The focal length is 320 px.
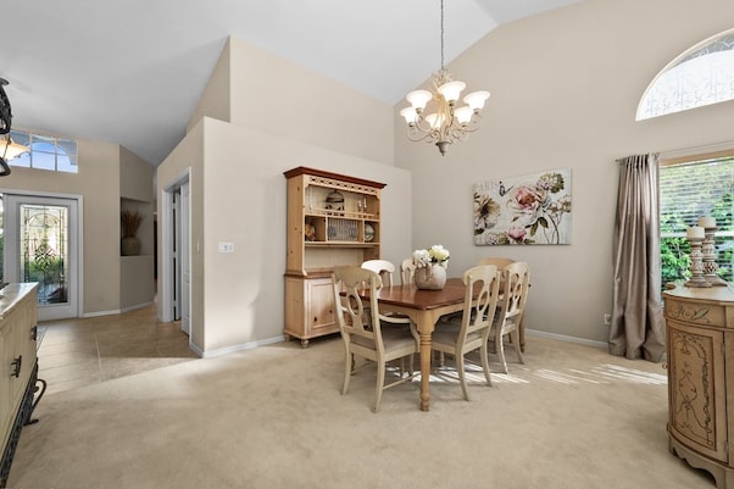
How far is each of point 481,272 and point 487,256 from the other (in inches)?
95.8

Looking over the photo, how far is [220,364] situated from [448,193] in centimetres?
384

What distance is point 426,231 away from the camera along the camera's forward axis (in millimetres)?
5321

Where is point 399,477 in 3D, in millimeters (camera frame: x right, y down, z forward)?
(158, 1146, 1577)

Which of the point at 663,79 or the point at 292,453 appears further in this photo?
the point at 663,79

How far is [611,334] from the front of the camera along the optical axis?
3448mm

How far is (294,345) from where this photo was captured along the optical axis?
3746 millimetres

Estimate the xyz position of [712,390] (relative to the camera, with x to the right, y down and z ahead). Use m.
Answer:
(1.67, 0.71, 1.57)

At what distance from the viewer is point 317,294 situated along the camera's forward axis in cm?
381

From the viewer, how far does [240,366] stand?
3068mm

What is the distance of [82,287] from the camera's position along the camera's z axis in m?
5.36

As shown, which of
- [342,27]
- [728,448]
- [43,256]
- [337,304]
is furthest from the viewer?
[43,256]

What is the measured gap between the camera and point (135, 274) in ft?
20.7

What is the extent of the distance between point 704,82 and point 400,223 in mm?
3685

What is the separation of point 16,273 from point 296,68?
520 cm

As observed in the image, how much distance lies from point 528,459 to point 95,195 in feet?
23.0

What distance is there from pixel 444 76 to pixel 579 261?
8.67 feet

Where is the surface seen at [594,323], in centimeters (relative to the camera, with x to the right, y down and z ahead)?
(262, 92, 376)

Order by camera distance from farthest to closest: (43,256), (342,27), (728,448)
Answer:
(43,256) > (342,27) > (728,448)

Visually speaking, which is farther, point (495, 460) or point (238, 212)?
point (238, 212)

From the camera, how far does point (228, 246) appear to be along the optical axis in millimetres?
3514

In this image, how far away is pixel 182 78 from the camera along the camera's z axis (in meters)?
4.40
